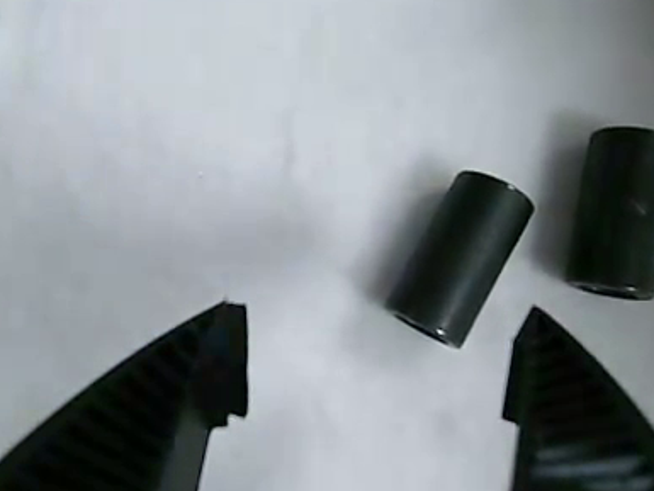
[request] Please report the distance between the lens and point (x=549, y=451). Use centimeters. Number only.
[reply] 9.3
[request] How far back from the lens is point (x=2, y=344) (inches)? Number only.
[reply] 6.1
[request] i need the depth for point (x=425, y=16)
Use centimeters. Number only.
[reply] 16.8
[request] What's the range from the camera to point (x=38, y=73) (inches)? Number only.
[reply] 6.2
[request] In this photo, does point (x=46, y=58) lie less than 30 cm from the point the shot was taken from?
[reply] yes
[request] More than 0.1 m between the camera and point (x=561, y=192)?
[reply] yes
